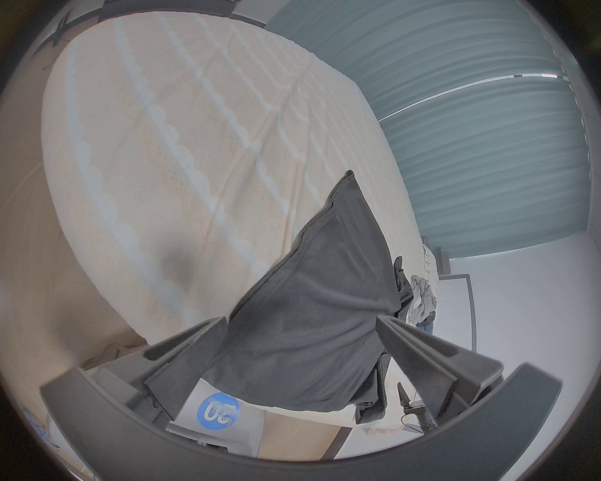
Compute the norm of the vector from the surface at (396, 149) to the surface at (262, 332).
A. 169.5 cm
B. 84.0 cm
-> A
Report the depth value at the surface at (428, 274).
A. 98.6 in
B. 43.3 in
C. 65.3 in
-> B
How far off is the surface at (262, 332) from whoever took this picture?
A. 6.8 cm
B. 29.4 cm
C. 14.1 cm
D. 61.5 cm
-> C
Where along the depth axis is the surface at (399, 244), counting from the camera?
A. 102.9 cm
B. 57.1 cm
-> B
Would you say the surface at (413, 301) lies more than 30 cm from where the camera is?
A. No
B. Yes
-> B
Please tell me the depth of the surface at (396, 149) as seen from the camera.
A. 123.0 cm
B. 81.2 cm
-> A
